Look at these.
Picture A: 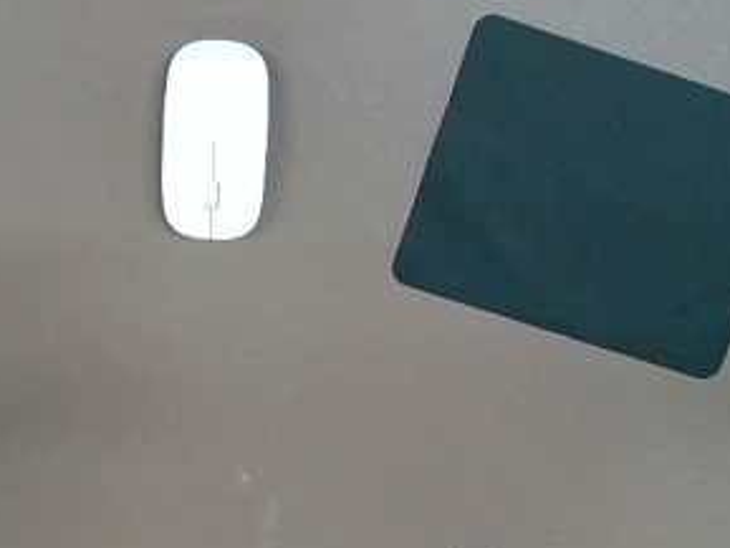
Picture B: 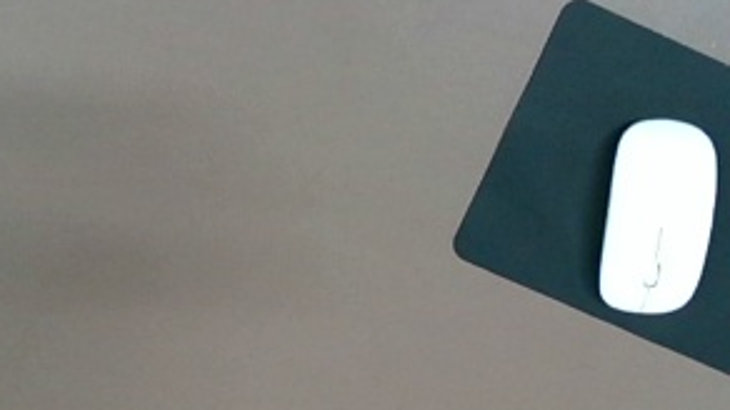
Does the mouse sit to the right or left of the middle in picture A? left
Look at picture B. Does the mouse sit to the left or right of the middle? right
